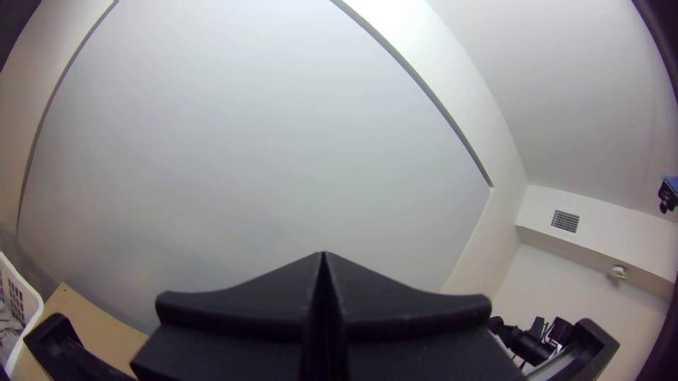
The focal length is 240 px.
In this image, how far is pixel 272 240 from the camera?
28.54 inches

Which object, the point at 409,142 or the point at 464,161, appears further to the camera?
the point at 464,161

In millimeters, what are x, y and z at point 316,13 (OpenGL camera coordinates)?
(-19, 615, -658)

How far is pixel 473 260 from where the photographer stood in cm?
118.9

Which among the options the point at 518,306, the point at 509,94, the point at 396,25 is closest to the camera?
the point at 396,25

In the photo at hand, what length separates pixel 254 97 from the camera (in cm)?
63.9

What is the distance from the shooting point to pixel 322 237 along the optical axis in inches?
31.01

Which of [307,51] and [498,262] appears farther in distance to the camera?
[498,262]

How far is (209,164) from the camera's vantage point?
2.035 feet

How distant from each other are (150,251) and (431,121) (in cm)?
112.3

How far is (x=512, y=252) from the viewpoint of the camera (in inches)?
57.07

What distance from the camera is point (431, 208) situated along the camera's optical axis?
38.06 inches

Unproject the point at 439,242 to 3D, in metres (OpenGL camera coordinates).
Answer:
(0.547, -0.219, -1.025)

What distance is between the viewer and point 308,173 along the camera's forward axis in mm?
737

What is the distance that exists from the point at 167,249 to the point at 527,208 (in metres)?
2.154

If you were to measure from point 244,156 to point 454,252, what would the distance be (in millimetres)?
1072

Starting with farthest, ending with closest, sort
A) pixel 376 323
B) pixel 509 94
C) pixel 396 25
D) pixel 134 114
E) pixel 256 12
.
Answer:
1. pixel 509 94
2. pixel 396 25
3. pixel 256 12
4. pixel 134 114
5. pixel 376 323

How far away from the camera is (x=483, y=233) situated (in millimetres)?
1185

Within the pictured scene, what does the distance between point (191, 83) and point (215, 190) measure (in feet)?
1.046

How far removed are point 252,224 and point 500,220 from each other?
4.824 feet

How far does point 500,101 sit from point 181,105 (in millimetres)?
1490

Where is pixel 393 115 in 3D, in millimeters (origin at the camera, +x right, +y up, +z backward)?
(259, 290, -826)

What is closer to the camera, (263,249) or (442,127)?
(263,249)
